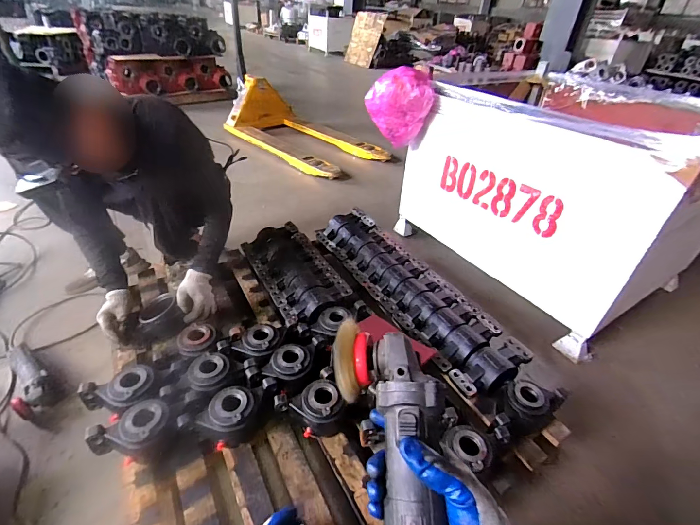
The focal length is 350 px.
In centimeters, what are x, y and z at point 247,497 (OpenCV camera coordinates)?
(-22.6, 51.6, 77.9)

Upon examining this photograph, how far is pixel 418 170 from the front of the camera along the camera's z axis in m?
1.63

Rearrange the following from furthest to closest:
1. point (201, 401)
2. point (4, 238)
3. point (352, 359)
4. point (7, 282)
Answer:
point (4, 238)
point (7, 282)
point (201, 401)
point (352, 359)

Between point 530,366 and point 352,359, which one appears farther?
point 530,366

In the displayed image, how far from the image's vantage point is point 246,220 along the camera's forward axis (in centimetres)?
190.4

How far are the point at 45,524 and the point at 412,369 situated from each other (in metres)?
0.96

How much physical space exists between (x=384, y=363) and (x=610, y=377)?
123.3 centimetres

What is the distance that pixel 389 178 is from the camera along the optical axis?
7.957 ft

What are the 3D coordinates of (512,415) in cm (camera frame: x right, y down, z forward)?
(40.5, 38.1, 88.2)

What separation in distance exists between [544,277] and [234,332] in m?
1.08

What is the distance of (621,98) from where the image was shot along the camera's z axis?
157.3cm

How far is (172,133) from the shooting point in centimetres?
99.0

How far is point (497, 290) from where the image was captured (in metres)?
1.53

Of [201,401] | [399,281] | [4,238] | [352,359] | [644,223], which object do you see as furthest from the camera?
[4,238]

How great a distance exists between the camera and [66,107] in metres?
0.75

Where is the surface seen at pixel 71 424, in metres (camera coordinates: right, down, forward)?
(-0.752, 0.438, 0.958)

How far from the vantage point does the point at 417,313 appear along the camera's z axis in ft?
3.79

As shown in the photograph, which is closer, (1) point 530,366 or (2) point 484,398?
(2) point 484,398

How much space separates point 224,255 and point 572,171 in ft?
4.25

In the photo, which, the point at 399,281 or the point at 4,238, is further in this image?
the point at 4,238

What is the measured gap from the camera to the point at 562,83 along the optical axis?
5.729 feet

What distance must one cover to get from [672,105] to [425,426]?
1771 millimetres

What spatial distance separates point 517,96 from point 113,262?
202.8 cm
